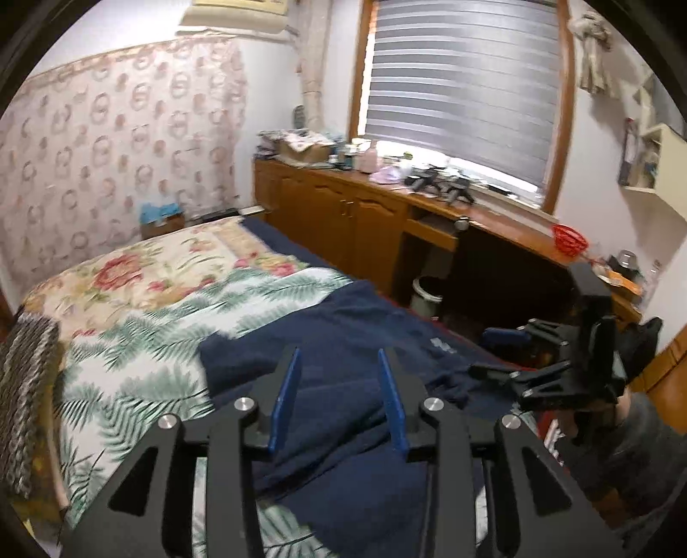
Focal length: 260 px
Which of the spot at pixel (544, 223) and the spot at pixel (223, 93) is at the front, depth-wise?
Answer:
the spot at pixel (544, 223)
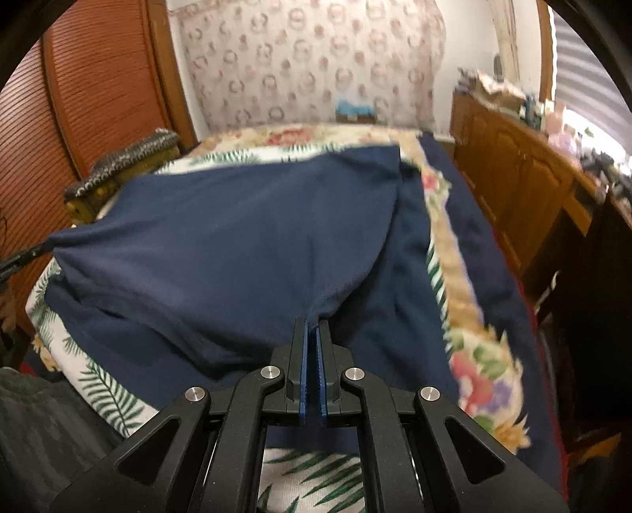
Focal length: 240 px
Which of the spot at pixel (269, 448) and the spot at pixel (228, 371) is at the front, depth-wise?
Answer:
the spot at pixel (269, 448)
